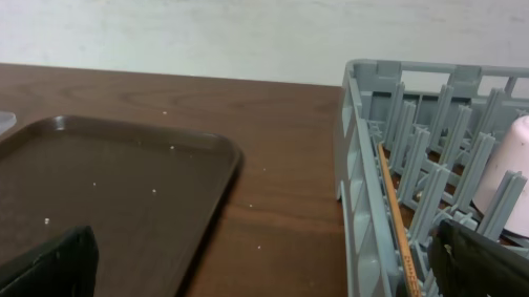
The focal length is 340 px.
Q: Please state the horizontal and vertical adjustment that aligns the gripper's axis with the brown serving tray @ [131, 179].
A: Left by 142 millimetres, down by 139 millimetres.
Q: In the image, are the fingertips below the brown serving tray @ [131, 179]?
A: Yes.
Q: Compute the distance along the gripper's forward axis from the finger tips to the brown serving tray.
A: 247 millimetres.
